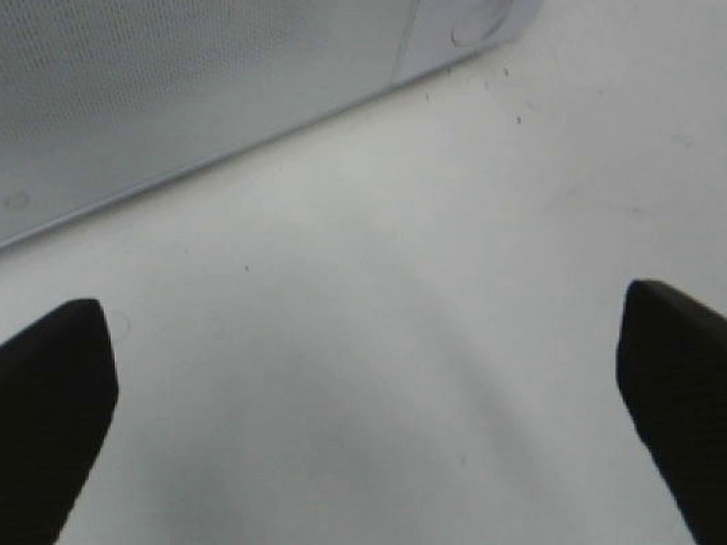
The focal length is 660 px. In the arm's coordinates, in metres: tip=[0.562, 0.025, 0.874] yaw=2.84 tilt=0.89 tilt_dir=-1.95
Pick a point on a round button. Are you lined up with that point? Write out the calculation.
Round button: pixel (486, 16)
Spot straight below the gripper: (317, 480)
Error right in the picture ≈ 0.070 m
Error up in the picture ≈ 0.207 m
Picture right, in the arm's axes = (cos(yaw), sin(yaw)) = (cos(2.84), sin(2.84)) = (-0.955, 0.297)
Picture up, in the arm's axes = (-sin(yaw), cos(yaw)) = (-0.297, -0.955)
Move = error right × picture right + error up × picture up = 0.070 × (-0.955, 0.297) + 0.207 × (-0.297, -0.955) = (-0.128, -0.177) m
New position = tip + move = (0.562, 0.025) + (-0.128, -0.177) = (0.434, -0.152) m
Distance to move = √((-0.128)² + (-0.177)²) = 0.218 m
Lined up (within 0.02 m)? 0.218 ≥ 0.02, so no
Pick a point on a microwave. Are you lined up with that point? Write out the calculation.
Microwave: pixel (126, 46)
Spot straight below the gripper: (317, 480)
Error right in the picture ≈ -0.071 m
Error up in the picture ≈ 0.113 m
Picture right, in the arm's axes = (cos(yaw), sin(yaw)) = (cos(2.84), sin(2.84)) = (-0.955, 0.297)
Picture up, in the arm's axes = (-sin(yaw), cos(yaw)) = (-0.297, -0.955)
Move = error right × picture right + error up × picture up = -0.071 × (-0.955, 0.297) + 0.113 × (-0.297, -0.955) = (0.034, -0.129) m
New position = tip + move = (0.562, 0.025) + (0.034, -0.129) = (0.596, -0.104) m
Distance to move = √(0.034² + (-0.129)²) = 0.133 m
Lined up (within 0.02 m)? 0.133 ≥ 0.02, so no
